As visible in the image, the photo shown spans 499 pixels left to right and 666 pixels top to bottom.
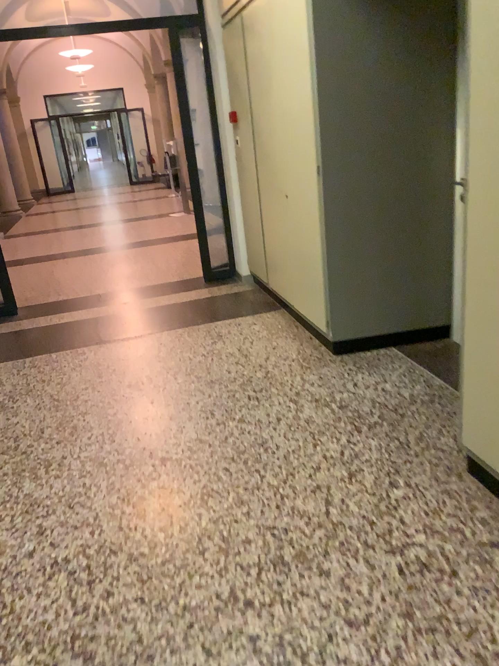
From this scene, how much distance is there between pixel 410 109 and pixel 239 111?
73.2 inches

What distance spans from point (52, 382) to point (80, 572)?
1.83 meters

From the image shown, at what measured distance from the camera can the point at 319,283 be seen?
338 cm

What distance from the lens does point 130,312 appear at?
15.6 ft

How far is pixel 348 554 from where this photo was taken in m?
1.91

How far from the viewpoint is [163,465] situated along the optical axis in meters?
2.56

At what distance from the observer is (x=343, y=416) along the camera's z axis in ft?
9.19

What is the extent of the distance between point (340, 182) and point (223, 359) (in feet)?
4.45

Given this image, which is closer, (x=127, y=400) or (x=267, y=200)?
(x=127, y=400)

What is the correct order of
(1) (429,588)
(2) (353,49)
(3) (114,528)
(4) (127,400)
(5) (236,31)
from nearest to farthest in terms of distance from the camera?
(1) (429,588) < (3) (114,528) < (2) (353,49) < (4) (127,400) < (5) (236,31)

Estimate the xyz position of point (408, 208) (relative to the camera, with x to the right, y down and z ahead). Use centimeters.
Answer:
(94, -69, 323)

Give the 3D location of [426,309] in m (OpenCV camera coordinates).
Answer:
(1.12, -0.10, 3.46)

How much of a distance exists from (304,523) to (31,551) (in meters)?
1.05

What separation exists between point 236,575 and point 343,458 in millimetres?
780

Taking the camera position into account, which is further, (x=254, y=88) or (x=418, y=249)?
(x=254, y=88)

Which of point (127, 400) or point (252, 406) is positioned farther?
point (127, 400)

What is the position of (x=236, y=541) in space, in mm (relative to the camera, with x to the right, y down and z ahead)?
(-44, 798, 2041)

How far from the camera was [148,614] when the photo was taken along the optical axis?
1.78m

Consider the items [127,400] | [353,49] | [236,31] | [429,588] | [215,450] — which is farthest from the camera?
[236,31]

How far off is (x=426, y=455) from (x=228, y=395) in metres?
1.18

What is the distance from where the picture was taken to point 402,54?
2938 mm

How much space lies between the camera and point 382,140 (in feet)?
10.1

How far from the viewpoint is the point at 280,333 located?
13.2 ft
